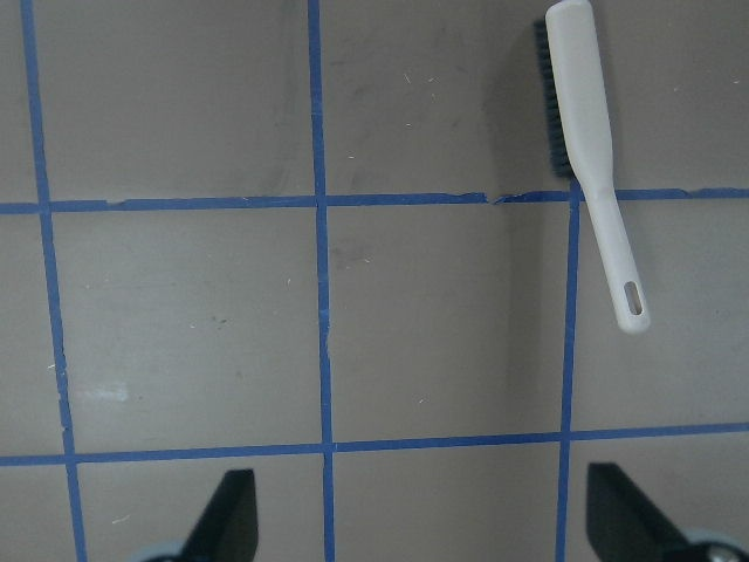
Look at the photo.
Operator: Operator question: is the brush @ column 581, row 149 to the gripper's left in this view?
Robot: No
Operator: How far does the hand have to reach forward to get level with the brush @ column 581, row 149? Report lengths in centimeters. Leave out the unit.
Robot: 30.5
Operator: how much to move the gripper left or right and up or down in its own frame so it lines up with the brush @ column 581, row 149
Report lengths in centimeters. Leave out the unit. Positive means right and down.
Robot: (15.4, -13.7)
